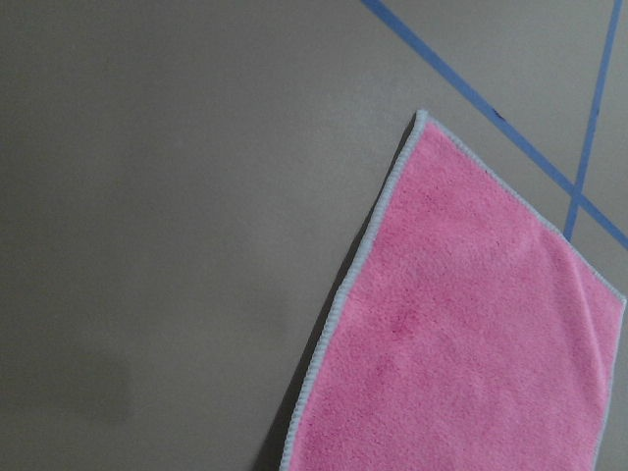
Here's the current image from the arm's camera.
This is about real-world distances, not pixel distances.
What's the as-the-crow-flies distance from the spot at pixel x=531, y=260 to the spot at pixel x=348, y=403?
168 mm
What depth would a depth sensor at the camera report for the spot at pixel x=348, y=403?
227 mm
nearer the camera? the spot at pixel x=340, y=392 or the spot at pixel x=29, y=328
the spot at pixel x=29, y=328
